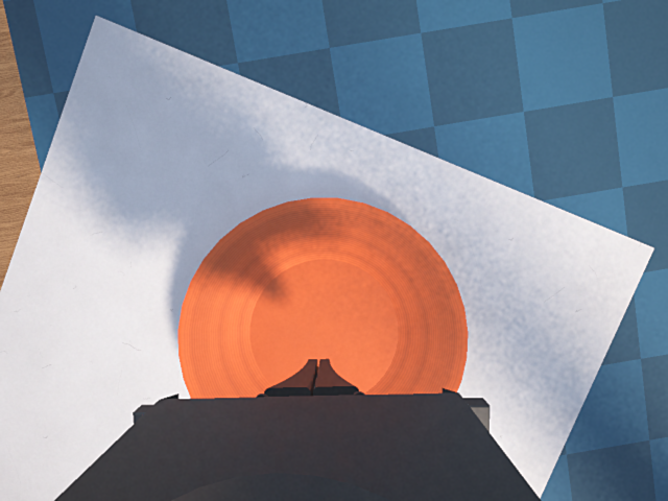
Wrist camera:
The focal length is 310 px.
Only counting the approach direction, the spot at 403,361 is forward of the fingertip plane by 1.4 in.
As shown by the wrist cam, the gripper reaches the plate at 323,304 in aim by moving up.
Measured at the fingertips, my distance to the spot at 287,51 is 7.4 in.
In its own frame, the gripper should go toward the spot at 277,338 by 1.1 in to the left and 0.1 in up.
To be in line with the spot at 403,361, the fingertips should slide 2.0 in to the right.
